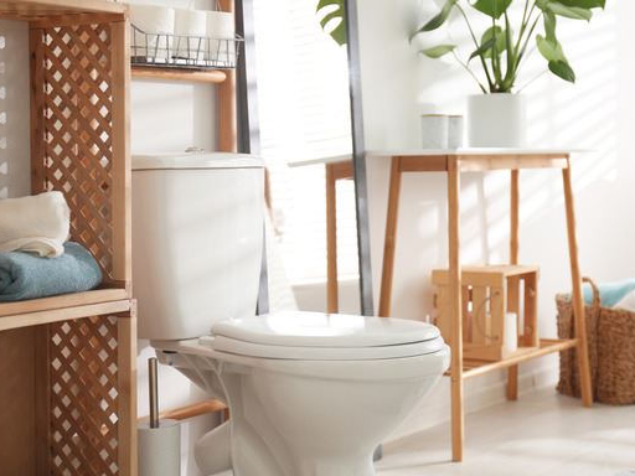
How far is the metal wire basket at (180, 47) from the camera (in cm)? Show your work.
Endpoints: (131, 45), (238, 54)
Actual size ≈ 21.7 cm
Size in the image = √((238 − 131)² + (54 − 45)²) = 107 px
Focal length ≈ 1090 px
Depth = focal length × actual size / size in the image = 1090 × 21.7 / 107 = 221.1 cm
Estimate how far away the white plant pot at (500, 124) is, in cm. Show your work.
Endpoints: (467, 120), (525, 120)
Actual size ≈ 16.8 cm
Size in the image = 525 − 467 = 58 px
Depth = focal length × actual size / size in the image = 1090 × 16.8 / 58 = 315.7 cm
